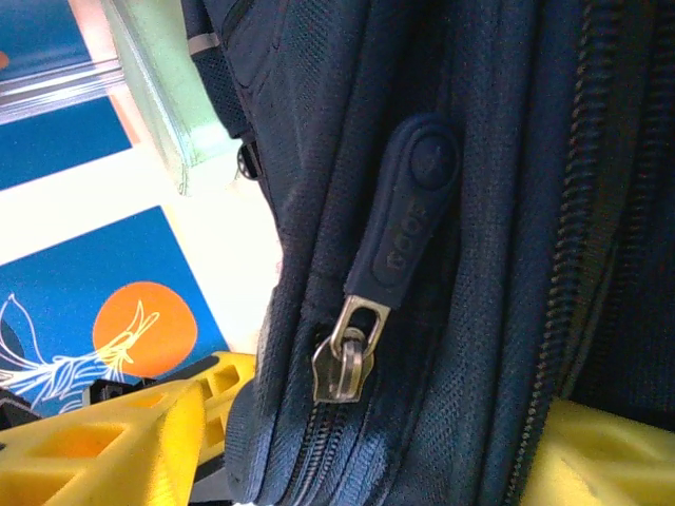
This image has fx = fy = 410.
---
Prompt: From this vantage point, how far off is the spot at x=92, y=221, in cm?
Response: 68.1cm

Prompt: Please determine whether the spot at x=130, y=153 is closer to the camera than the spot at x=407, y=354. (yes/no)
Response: no

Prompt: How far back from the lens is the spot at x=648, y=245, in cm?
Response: 6.5cm

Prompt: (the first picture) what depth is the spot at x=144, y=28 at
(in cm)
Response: 47.4cm

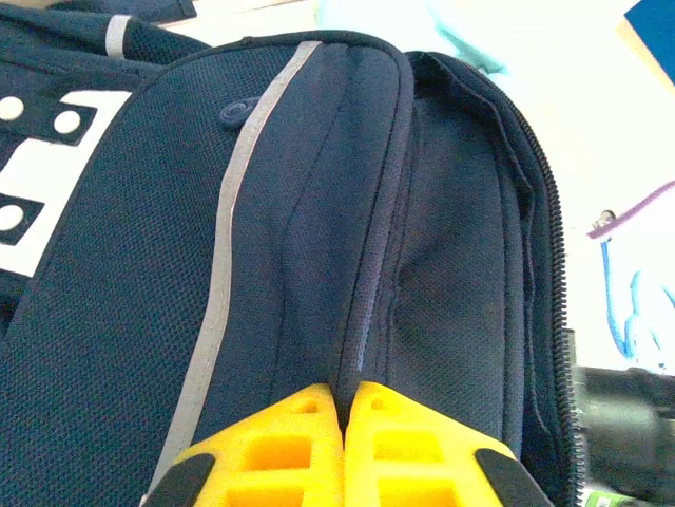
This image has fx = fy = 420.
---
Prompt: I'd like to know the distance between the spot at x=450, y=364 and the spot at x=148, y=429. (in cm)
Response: 9.1cm

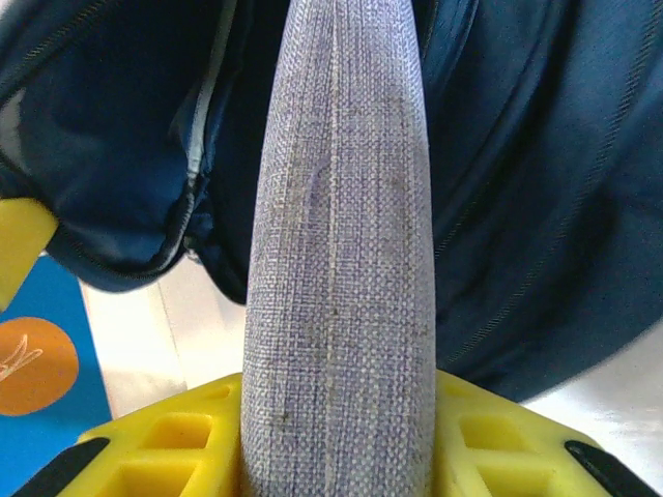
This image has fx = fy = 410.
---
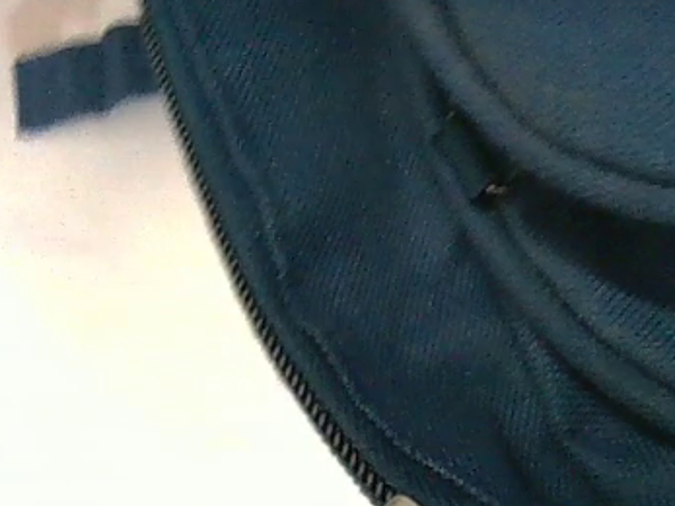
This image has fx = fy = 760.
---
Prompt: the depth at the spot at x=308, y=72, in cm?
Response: 13.1cm

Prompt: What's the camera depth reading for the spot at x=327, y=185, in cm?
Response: 12.6cm

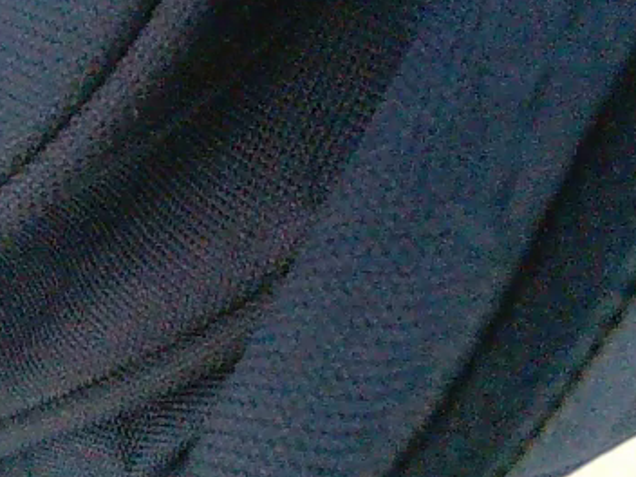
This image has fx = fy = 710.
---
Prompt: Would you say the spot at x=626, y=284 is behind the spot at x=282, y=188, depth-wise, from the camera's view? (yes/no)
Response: no

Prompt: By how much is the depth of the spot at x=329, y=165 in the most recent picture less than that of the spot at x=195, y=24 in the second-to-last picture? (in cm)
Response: 4.1cm

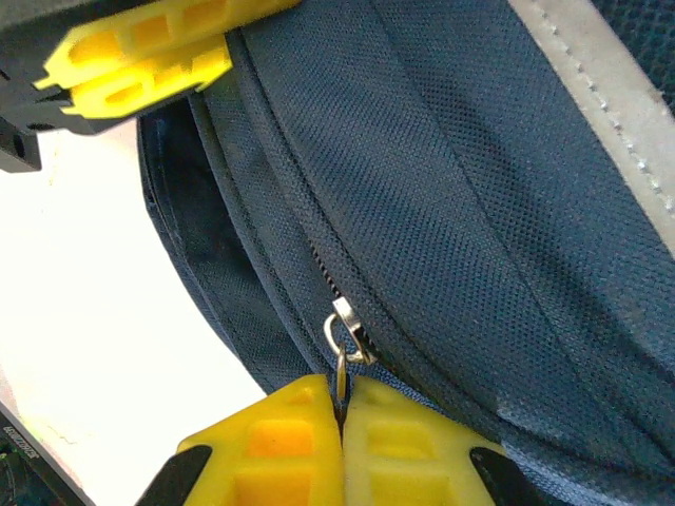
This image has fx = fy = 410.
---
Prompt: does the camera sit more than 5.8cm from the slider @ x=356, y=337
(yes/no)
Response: yes

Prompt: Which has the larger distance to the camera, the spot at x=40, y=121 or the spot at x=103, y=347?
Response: the spot at x=103, y=347

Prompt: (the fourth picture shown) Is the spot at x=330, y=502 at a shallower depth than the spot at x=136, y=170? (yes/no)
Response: yes

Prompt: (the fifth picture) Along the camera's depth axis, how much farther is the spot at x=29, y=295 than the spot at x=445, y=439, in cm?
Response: 3.9cm

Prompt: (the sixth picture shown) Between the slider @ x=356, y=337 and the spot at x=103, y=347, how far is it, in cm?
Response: 26.7cm

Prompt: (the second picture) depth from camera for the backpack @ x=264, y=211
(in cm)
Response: 13.4cm

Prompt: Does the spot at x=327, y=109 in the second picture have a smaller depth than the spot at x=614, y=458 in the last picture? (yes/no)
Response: no

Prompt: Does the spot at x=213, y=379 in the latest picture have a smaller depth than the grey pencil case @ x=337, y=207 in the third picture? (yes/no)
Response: no

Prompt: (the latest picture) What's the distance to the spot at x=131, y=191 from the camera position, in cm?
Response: 28.1cm

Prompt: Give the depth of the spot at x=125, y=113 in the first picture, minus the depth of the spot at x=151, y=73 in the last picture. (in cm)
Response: 61.6cm

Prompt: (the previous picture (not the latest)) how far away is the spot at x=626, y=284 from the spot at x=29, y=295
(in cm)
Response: 7.7cm

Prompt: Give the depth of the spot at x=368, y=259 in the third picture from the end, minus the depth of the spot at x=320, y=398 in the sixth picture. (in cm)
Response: 4.3cm

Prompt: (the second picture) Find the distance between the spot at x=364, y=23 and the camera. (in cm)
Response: 44.0cm

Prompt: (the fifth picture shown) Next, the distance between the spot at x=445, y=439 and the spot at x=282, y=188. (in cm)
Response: 3.8cm

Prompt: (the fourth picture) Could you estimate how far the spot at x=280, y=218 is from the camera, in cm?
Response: 11.9cm

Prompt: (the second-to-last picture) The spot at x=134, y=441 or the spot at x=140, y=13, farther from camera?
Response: the spot at x=134, y=441

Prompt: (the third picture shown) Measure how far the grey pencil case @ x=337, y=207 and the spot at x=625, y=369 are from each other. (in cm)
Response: 20.0cm

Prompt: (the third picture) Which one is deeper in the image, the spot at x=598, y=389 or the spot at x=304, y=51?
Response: the spot at x=598, y=389

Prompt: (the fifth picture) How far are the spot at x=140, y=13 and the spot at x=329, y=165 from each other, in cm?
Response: 2.8cm

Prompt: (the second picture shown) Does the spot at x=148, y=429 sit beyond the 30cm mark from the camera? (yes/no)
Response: no

